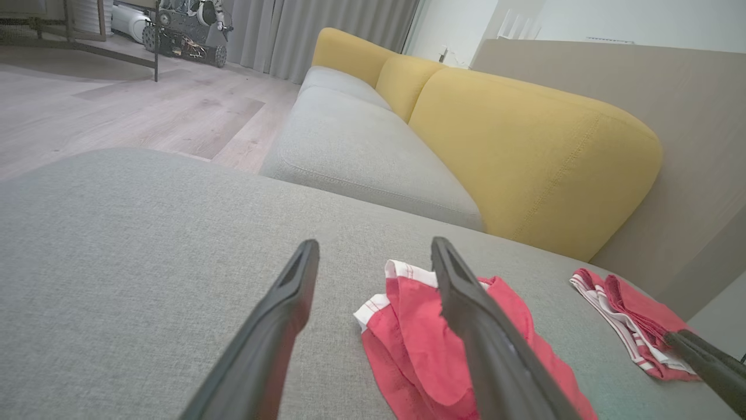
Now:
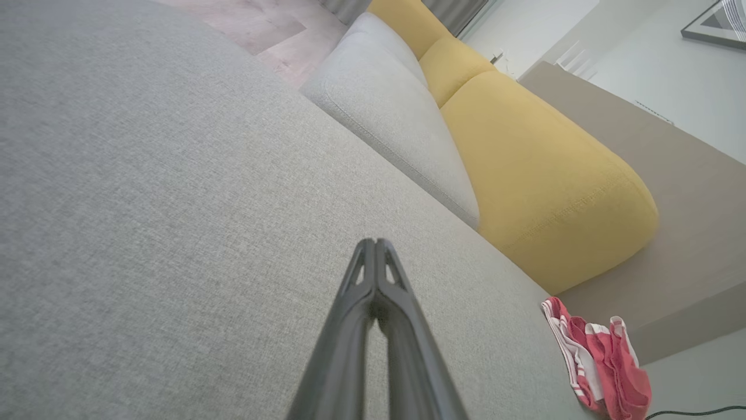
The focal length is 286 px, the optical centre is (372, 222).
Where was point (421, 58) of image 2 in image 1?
[376, 85]
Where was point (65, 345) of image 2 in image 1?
out of view
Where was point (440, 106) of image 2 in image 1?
[407, 120]
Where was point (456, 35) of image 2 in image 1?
[399, 51]
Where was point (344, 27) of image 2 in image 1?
[298, 87]
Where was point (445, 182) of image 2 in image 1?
[429, 193]
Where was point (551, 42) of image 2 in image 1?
[486, 20]
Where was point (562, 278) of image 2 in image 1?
[590, 238]
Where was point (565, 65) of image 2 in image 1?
[508, 34]
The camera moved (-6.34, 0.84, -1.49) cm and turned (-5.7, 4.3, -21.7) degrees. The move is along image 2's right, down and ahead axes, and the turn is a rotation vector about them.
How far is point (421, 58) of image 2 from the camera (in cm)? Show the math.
Same point in image 1: (376, 85)
Lens distortion: small
Corrected for the turn = (376, 85) rotated by (5.7, -4.3, 21.7) degrees = (413, 58)
Disparity in x = 413 − 421 = -8 px, too small to triangulate
Depth by eye ≈ 249.2 cm
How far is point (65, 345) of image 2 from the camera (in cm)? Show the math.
Same point in image 1: out of view, so can't triangulate
Depth by eye ≈ 11.4 cm
